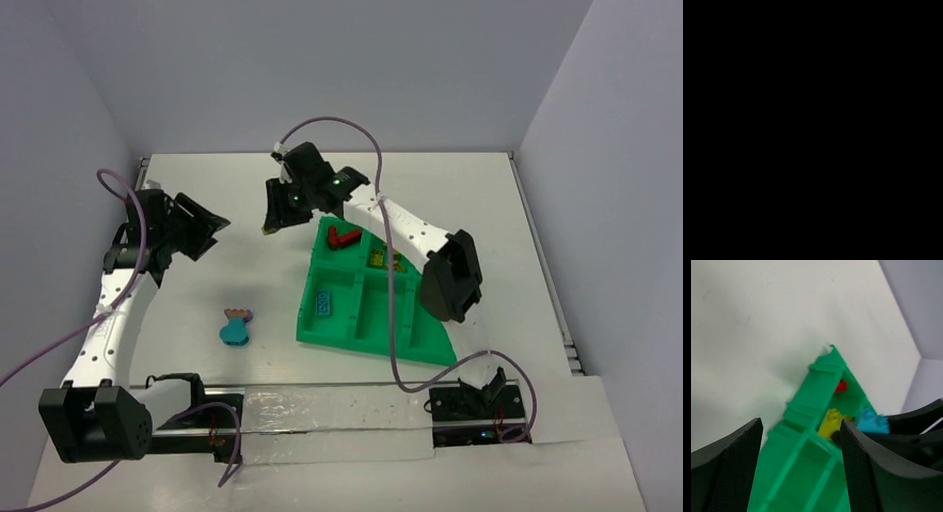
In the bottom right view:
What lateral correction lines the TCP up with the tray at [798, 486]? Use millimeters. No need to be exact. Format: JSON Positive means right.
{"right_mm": -16}
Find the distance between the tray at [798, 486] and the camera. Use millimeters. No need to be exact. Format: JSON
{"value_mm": 446}
